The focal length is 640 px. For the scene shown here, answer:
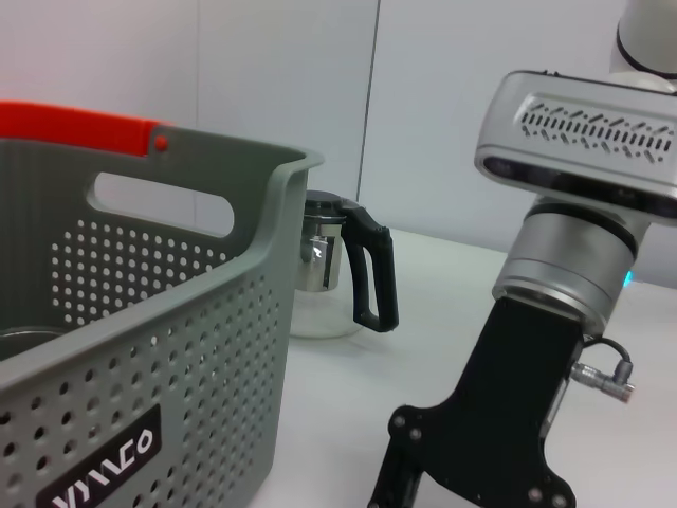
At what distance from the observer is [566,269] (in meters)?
0.286

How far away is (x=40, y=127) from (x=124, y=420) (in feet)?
0.877

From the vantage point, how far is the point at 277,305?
0.330 meters

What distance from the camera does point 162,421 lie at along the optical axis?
245mm

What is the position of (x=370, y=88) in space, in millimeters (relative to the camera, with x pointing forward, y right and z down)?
(921, 56, -243)

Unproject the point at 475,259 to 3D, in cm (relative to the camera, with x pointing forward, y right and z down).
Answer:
(85.4, 19.0, 0.2)

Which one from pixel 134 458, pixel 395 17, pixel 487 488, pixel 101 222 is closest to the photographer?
pixel 134 458

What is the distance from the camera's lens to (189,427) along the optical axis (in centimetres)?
26.5

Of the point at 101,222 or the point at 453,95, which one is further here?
the point at 453,95

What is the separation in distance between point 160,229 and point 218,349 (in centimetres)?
15.8

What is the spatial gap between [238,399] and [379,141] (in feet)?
2.246

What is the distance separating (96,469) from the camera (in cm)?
21.5

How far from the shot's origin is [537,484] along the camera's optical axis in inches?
10.33

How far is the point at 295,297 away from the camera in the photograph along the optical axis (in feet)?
1.897

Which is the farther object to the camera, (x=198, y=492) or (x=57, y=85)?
(x=57, y=85)

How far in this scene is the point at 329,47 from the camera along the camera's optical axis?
2.672 ft

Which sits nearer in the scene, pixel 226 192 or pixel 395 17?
pixel 226 192

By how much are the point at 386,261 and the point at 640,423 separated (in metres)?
0.227

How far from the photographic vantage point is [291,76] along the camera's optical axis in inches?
29.61

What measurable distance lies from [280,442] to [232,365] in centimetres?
14.8

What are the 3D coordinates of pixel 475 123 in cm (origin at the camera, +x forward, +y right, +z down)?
(87.8, 19.5, -18.4)

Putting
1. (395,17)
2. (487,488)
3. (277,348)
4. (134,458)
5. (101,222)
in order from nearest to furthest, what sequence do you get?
(134,458) → (487,488) → (277,348) → (101,222) → (395,17)

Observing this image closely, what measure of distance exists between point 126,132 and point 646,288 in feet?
2.182
